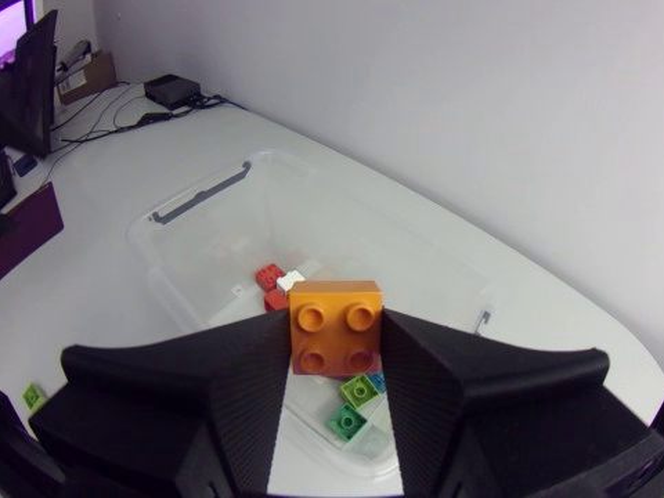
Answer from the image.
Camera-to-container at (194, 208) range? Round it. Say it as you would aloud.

Twenty-nine centimetres

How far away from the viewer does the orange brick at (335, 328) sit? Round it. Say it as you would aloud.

Ten centimetres

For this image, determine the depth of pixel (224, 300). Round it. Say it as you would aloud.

Forty centimetres

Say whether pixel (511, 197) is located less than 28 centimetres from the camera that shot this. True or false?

False

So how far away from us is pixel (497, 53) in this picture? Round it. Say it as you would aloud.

Thirty-five centimetres

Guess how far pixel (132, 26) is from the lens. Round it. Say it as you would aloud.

One hundred two centimetres

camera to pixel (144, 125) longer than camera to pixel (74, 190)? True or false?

True

